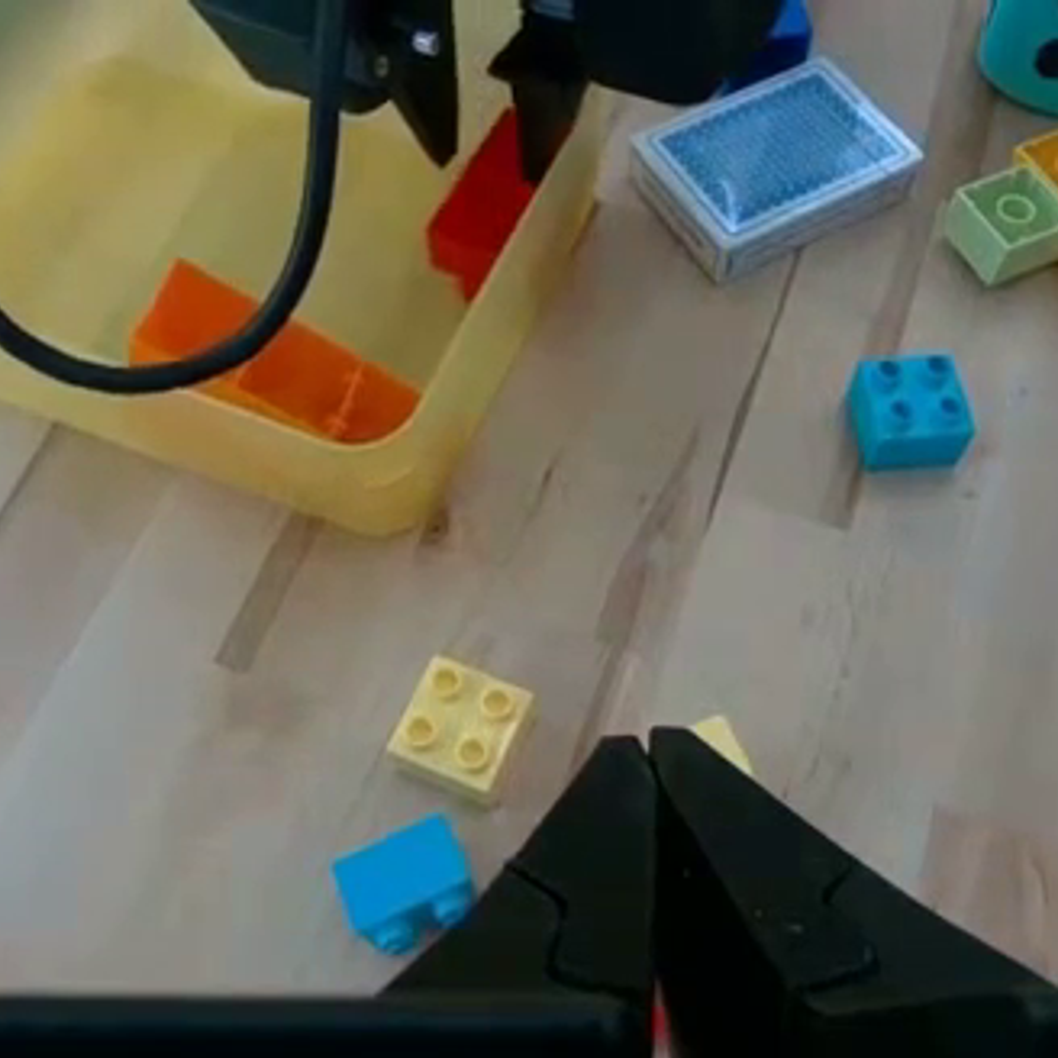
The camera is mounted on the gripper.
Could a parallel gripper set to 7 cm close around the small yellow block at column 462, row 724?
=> yes
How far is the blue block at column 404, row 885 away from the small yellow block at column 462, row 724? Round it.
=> roughly 5 cm
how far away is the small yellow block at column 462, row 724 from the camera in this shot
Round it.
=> I'd estimate 29 cm.
